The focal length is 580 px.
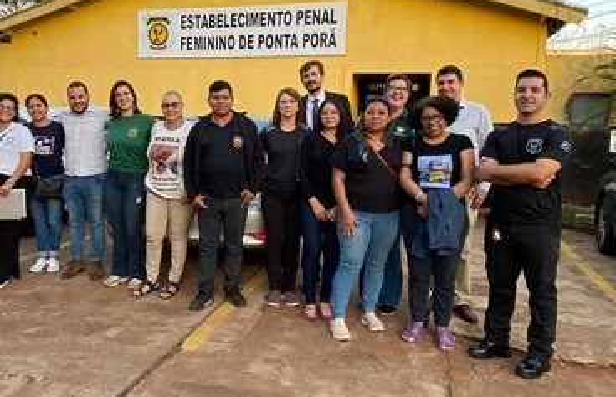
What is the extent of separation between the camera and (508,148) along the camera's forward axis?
3704 millimetres

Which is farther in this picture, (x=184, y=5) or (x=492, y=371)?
(x=184, y=5)

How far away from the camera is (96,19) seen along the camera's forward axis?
34.8ft

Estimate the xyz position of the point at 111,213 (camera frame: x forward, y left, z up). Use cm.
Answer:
(493, 174, -12)

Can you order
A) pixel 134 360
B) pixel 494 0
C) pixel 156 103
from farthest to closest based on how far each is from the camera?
1. pixel 156 103
2. pixel 494 0
3. pixel 134 360

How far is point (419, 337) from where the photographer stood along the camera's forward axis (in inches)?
166

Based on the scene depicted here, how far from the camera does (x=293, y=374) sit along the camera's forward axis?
11.8 feet

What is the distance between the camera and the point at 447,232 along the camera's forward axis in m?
3.95

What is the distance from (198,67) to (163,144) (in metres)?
6.09

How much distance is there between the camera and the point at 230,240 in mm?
4525

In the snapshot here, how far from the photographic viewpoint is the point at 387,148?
4052mm

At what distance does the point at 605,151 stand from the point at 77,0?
9515 millimetres

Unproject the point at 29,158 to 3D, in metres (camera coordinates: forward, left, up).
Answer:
(4.74, 2.42, 0.35)

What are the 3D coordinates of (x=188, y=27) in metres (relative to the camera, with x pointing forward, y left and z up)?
(10.17, 2.22, 3.15)

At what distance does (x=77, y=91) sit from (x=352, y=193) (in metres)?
2.55

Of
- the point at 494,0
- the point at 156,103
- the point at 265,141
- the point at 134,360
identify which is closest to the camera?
the point at 134,360

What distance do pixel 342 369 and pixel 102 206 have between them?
8.99ft

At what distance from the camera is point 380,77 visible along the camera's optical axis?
34.0ft

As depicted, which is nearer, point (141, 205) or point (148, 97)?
point (141, 205)

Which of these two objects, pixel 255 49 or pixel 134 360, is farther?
pixel 255 49

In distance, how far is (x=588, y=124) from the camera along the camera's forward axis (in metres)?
9.95

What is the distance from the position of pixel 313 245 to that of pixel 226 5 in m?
6.88

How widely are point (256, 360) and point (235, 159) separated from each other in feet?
4.76
